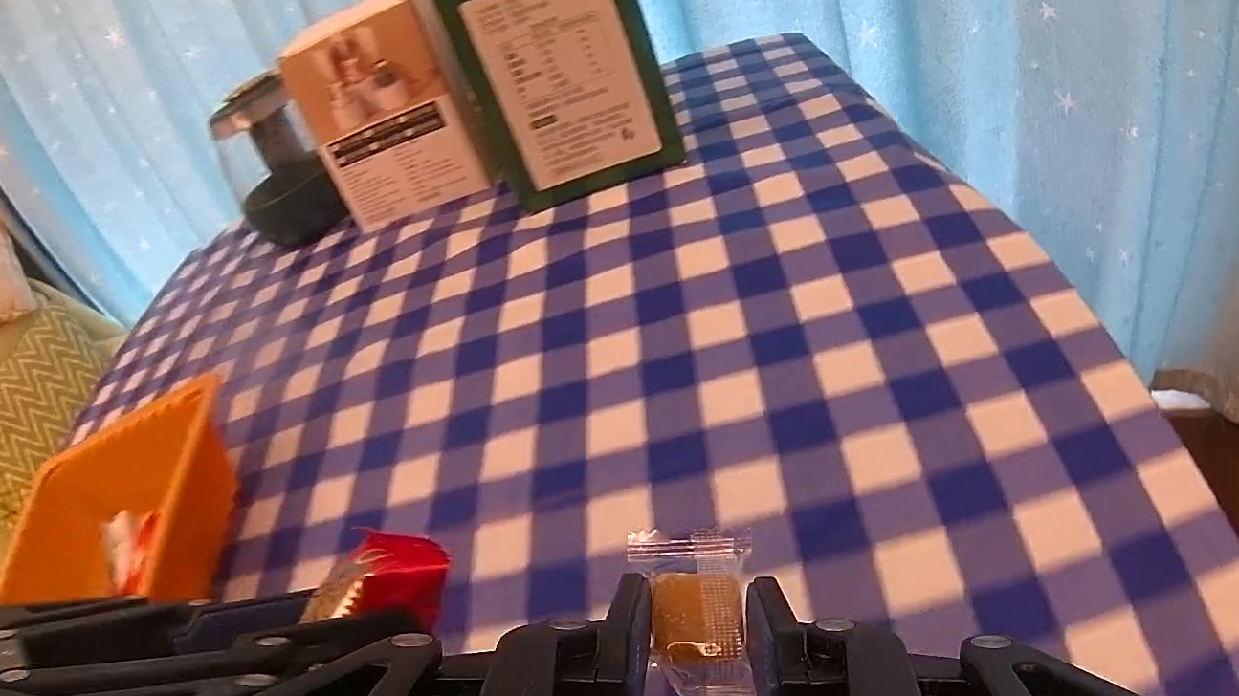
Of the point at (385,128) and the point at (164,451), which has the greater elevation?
The point at (385,128).
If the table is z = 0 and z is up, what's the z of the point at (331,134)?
Approx. 0.095 meters.
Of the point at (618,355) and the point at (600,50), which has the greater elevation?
The point at (600,50).
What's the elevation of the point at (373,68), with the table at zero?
Approx. 0.133 meters.
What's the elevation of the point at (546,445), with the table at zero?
Approx. 0.000 meters.
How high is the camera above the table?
Approx. 0.236 meters.
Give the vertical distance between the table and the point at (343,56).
Approx. 0.153 meters.
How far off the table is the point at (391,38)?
Approx. 0.150 meters.
